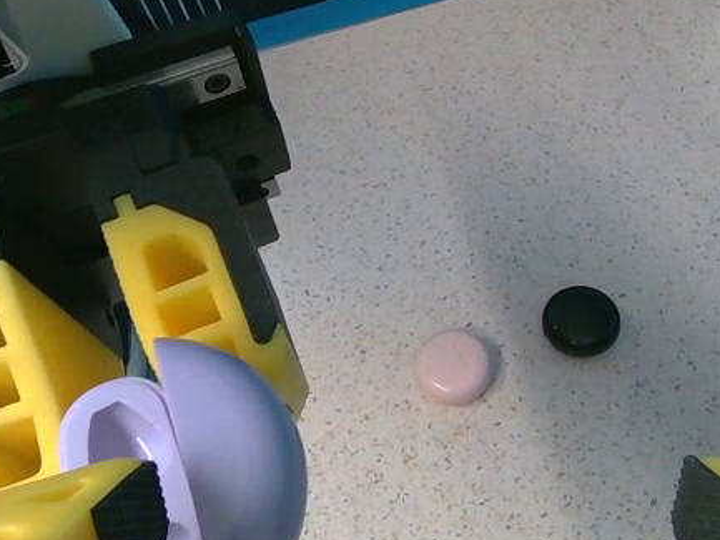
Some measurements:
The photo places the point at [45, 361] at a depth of 0.125 metres.
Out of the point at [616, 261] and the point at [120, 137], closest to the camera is the point at [120, 137].
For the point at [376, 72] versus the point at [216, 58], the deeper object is the point at [376, 72].
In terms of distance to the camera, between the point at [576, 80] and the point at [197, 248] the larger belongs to the point at [576, 80].
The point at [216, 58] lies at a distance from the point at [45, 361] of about 0.073 metres.
